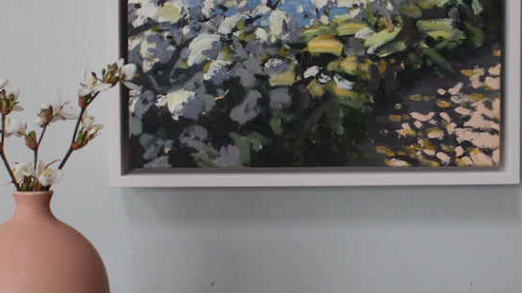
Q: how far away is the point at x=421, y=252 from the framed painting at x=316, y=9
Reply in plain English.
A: I get 9.0 inches.
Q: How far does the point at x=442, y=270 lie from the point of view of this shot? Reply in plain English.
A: Estimated at 28.4 inches.
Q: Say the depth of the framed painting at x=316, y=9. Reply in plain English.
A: 27.6 inches.
